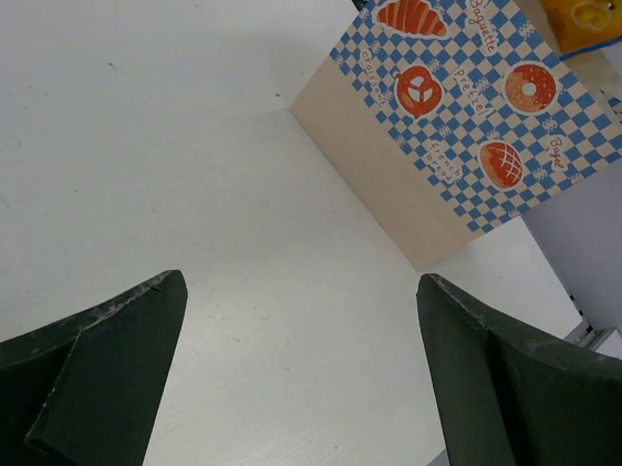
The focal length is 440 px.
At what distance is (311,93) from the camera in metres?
0.543

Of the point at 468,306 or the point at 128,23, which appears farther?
the point at 128,23

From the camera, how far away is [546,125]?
40.6cm

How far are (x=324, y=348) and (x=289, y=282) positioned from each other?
0.078 m

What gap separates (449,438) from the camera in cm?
11.4

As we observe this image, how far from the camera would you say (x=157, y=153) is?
0.457m

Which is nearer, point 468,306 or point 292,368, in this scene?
point 468,306

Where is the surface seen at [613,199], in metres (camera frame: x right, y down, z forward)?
(0.497, -0.054, 0.701)

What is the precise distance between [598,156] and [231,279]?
36.6cm

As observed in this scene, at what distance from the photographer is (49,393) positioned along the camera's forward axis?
7.6 cm

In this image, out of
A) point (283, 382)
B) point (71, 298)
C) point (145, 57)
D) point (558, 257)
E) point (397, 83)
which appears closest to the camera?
point (71, 298)

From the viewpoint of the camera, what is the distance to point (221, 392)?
38.6cm

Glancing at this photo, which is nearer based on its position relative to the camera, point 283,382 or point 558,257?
point 283,382

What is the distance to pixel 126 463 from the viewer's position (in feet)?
0.350

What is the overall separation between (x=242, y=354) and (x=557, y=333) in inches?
20.51

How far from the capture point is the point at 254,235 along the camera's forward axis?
47.3 cm

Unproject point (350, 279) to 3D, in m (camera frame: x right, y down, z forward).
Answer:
(0.046, 0.055, 0.513)

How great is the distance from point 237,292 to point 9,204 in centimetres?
21.1

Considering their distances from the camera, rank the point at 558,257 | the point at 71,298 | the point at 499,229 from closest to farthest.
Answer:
the point at 71,298 → the point at 499,229 → the point at 558,257

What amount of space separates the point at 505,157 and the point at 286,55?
351mm

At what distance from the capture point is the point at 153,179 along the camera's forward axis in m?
0.441

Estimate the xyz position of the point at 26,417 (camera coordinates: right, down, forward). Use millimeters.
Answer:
(-46, 30, 70)

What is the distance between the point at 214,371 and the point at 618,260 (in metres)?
0.690
